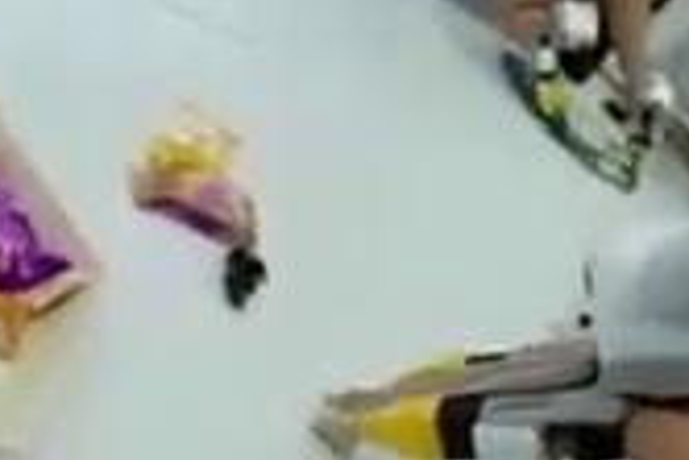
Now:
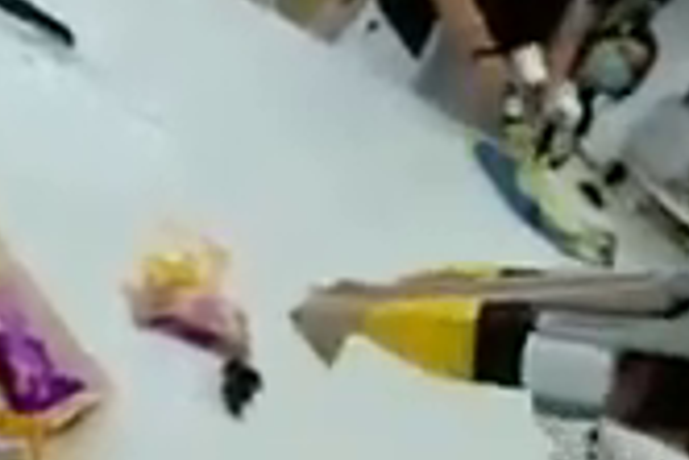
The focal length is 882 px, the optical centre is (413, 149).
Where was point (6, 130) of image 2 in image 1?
[12, 2]
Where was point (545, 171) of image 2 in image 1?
[571, 89]
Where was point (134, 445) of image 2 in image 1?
[122, 332]
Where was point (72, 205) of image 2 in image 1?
[77, 81]
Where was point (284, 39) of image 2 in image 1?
out of view
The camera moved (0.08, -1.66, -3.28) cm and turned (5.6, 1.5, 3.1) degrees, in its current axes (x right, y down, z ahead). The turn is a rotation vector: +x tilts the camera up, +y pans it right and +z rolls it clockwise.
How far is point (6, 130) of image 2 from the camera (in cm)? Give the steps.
Match in image 1: (12, 2)
Lens distortion: too large to triangulate
Estimated depth: about 55.5 cm
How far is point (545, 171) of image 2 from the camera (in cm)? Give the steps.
Match in image 1: (571, 89)
Lens distortion: small
Corrected for the turn = (571, 89) rotated by (-5.6, -1.5, -3.1) degrees = (546, 168)
Parallax in y = 168 - 171 = -3 px, too small to triangulate
Estimated depth: about 186.2 cm
